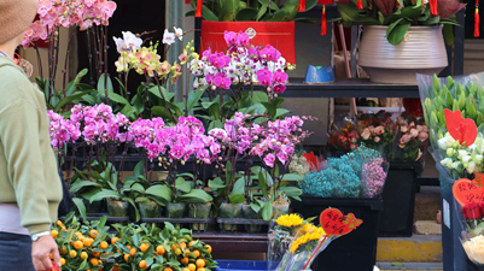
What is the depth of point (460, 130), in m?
8.906
